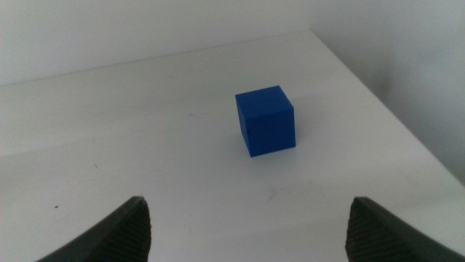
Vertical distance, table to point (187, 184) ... 0.000 metres
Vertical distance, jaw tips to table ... 0.130 metres
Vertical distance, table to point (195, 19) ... 0.059 metres
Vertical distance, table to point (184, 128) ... 0.000 metres
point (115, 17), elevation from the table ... 0.087 metres
